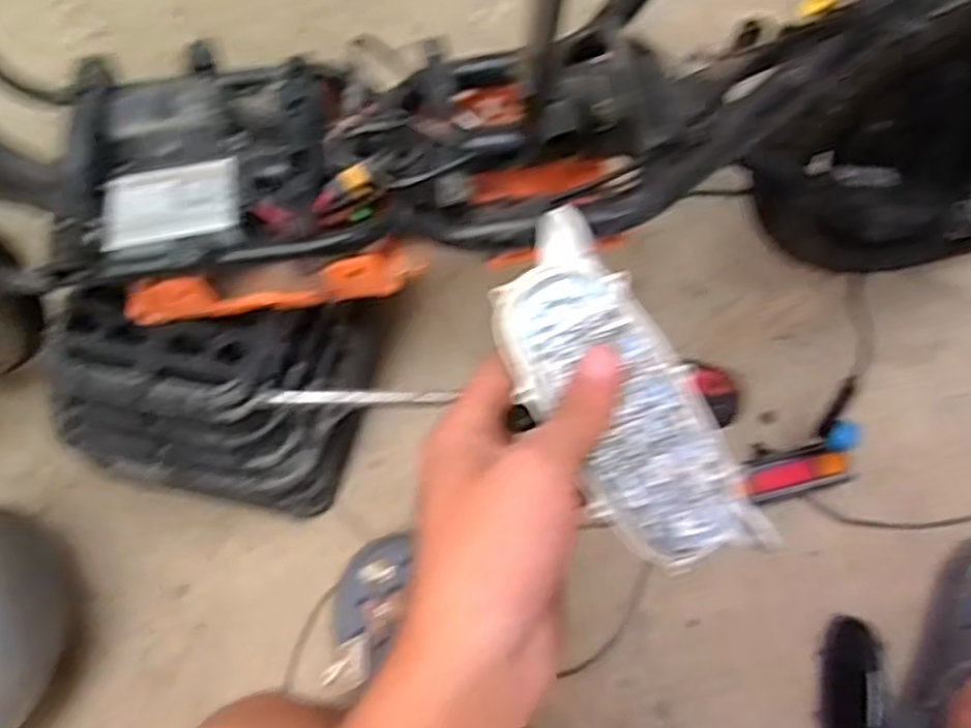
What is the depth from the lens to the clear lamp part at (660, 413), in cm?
29.9
